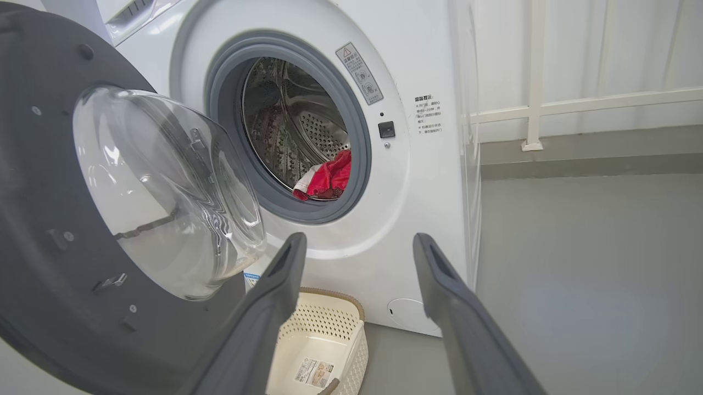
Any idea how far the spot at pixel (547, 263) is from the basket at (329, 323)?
about 53.5 cm
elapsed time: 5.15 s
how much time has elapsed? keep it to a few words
5.15 s
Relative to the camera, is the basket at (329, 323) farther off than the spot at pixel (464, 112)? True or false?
true
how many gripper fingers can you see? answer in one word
two
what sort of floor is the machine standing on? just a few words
a smooth grey floor
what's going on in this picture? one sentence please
a gripper is reaching toward an open front-loading washing machine with some red and white fabric inside and a cream basket on the floor in front of it.
